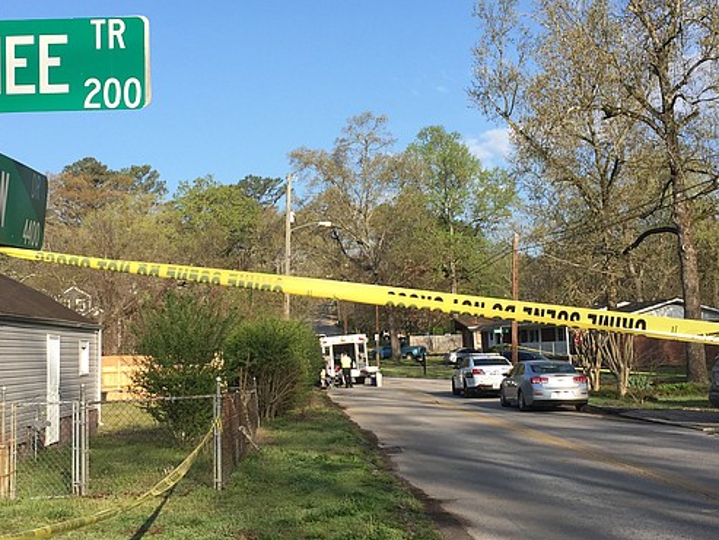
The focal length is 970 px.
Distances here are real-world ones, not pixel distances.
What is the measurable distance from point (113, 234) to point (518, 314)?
1448 inches

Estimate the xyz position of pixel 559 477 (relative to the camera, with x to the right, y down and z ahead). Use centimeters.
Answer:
(265, 276, 1310)

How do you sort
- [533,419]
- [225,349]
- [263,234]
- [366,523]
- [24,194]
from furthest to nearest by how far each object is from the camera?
[263,234] → [533,419] → [225,349] → [366,523] → [24,194]

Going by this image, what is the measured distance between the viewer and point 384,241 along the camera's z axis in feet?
224

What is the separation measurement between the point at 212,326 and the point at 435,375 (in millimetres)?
41020

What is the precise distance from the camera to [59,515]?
1028 centimetres

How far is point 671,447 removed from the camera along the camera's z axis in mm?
17049

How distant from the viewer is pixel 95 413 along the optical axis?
22.9 meters

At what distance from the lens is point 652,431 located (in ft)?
67.4

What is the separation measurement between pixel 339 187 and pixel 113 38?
206 ft

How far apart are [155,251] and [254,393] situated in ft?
78.6

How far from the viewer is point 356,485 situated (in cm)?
1189

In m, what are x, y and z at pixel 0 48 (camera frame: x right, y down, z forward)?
(-1.33, -0.82, 3.53)

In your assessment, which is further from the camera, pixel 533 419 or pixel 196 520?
pixel 533 419

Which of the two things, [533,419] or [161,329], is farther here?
[533,419]

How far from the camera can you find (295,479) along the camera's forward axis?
12.5 meters

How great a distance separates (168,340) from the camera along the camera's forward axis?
669 inches

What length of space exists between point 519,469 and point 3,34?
38.6 ft

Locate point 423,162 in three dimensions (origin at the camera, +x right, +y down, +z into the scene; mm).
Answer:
(5051, -8466, 76423)

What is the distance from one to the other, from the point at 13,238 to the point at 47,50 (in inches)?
28.1

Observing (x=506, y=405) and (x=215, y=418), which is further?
(x=506, y=405)

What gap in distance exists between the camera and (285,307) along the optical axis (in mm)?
35626

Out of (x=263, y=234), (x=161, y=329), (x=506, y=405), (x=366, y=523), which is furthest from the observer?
(x=263, y=234)
